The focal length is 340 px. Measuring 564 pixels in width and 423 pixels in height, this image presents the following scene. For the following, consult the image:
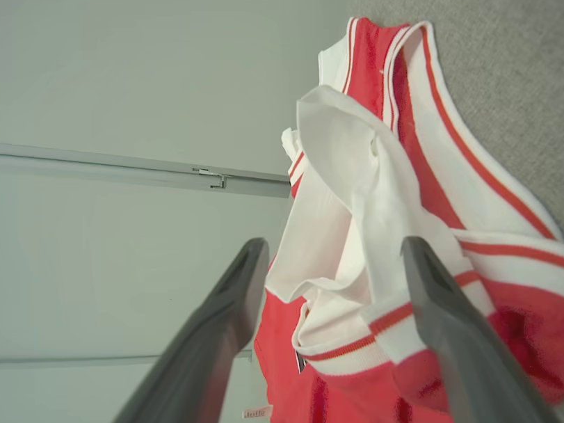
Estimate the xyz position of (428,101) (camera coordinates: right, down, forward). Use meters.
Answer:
(0.075, -0.056, 0.167)

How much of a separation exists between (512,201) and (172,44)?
59.7 centimetres

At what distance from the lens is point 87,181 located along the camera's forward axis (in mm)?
721

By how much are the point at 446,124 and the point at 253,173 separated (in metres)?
0.649

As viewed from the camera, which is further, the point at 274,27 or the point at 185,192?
the point at 185,192

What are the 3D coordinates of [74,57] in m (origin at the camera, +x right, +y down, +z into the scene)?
(-0.323, -0.242, 0.572)

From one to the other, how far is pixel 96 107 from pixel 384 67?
1.911 ft

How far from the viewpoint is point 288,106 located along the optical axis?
2.266 ft

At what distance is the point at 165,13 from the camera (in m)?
0.552

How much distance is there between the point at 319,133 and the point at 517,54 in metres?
0.085

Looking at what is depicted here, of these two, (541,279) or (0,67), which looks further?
(0,67)

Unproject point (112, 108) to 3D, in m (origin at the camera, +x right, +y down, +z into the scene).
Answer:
(-0.293, -0.179, 0.635)

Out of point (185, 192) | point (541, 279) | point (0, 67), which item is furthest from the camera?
point (185, 192)

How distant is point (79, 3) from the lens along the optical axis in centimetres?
52.5

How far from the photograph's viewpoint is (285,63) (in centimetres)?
63.3

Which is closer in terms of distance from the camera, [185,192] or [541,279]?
[541,279]

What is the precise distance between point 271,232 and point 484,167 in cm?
80.0

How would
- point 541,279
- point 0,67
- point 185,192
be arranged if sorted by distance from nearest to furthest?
point 541,279 → point 0,67 → point 185,192

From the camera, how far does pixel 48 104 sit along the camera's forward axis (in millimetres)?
610

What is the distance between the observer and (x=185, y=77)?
24.50 inches

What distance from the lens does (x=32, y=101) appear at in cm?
60.3

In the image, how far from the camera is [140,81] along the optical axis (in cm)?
61.3

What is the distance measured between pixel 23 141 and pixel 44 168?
62mm
